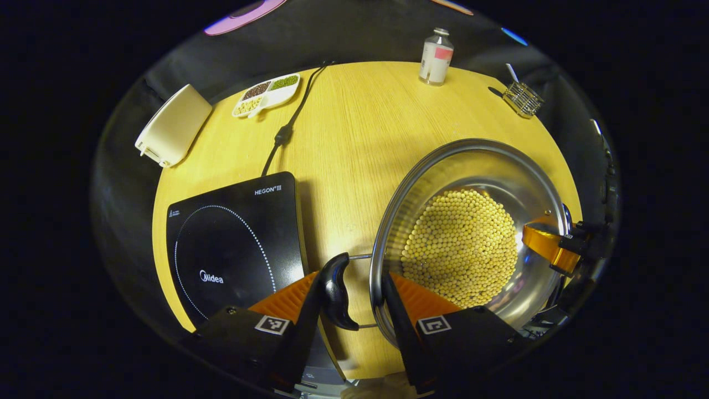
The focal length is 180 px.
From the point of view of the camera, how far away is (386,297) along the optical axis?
107mm

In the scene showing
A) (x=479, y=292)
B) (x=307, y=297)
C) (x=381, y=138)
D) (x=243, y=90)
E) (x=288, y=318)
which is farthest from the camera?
(x=243, y=90)

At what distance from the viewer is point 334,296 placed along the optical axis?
0.119 meters

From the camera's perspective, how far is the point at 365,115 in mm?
273

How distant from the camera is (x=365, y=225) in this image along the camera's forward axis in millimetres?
212

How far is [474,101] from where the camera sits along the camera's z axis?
27.9 centimetres

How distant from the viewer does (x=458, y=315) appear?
62 mm

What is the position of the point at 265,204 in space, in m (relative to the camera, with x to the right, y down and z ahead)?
(-0.092, 0.003, 0.169)

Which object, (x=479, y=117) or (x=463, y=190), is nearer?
(x=463, y=190)

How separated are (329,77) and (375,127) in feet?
0.722

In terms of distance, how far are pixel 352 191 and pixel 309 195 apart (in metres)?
0.057

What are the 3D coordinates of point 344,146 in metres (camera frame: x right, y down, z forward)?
(-0.013, -0.093, 0.252)

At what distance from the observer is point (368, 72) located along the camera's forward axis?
0.324m

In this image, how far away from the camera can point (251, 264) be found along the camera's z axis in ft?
0.492

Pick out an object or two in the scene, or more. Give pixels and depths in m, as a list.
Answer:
- beans [460, 246]: 0.186 m
- tabletop [354, 138]: 0.257 m
- cooktop [232, 244]: 0.157 m

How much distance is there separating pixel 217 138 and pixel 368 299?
1.467 feet

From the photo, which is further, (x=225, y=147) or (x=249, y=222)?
(x=225, y=147)

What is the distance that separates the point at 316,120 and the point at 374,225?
0.715 ft
